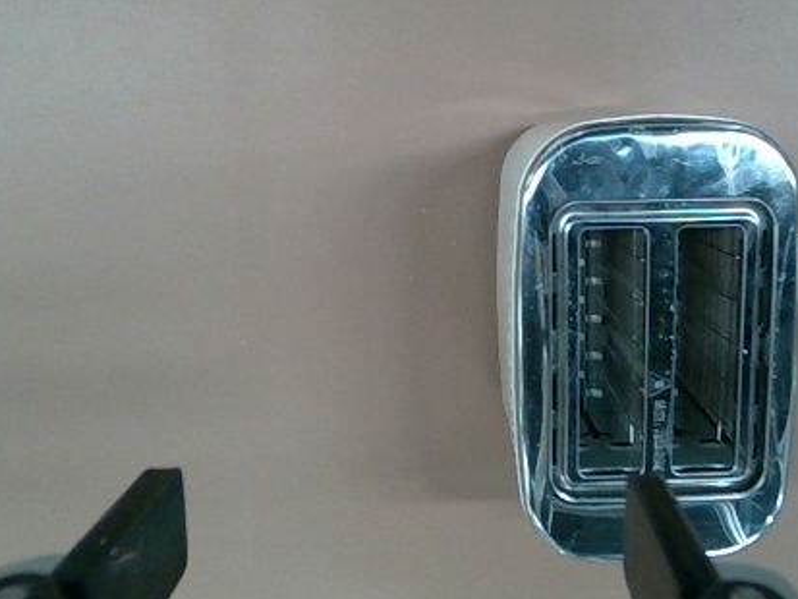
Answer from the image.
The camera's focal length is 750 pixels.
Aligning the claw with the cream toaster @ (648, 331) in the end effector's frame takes 11.4cm to the right and 2.9cm down.
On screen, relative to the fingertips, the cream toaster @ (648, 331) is higher.
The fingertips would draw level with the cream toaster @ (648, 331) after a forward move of 23.7cm.
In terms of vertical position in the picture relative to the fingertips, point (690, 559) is further down.
